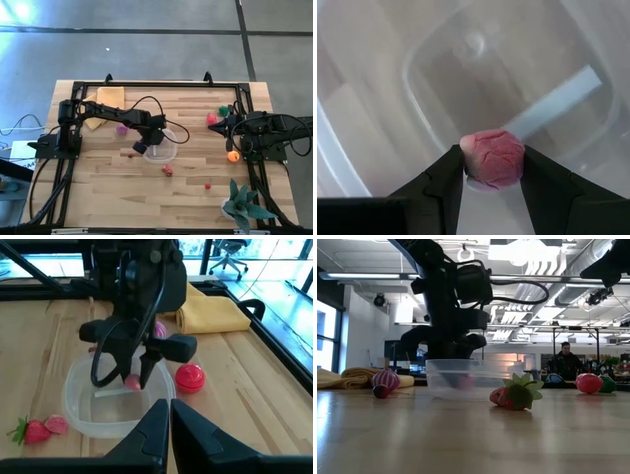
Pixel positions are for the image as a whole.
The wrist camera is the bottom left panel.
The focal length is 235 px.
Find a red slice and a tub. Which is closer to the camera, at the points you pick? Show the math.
Red slice: pixel (56, 423), depth ~ 35.4 cm
Tub: pixel (87, 407), depth ~ 39.5 cm
Compare the depths: 35.4 < 39.5
Closer: red slice
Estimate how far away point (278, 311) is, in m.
2.79
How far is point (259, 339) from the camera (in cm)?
58.2
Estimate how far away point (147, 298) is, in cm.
27.9
